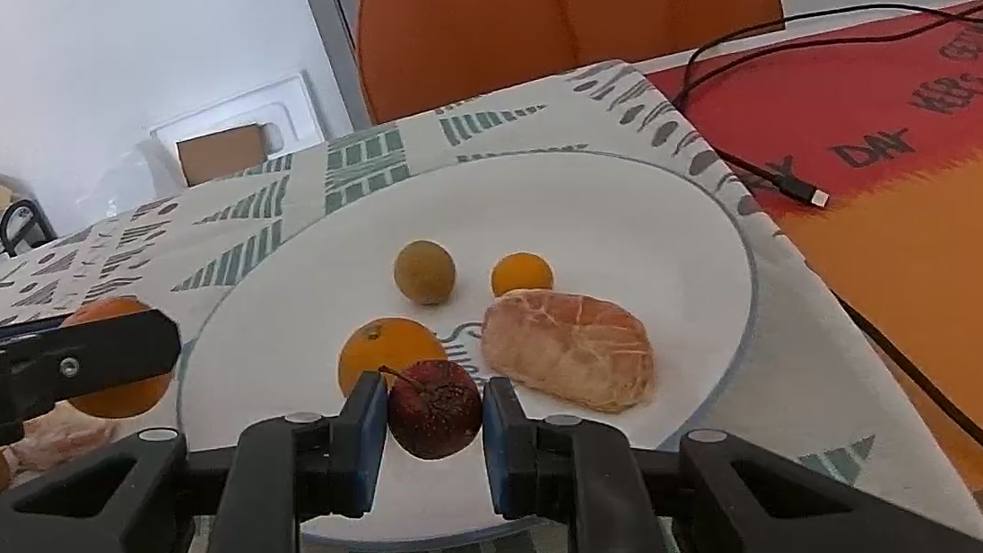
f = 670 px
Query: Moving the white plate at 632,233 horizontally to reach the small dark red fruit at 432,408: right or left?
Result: Left.
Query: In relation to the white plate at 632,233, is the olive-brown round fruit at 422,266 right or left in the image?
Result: Left.
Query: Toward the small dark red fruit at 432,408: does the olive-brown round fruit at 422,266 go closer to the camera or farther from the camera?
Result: Closer.
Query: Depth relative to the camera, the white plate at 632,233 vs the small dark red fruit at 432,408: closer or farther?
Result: Farther.
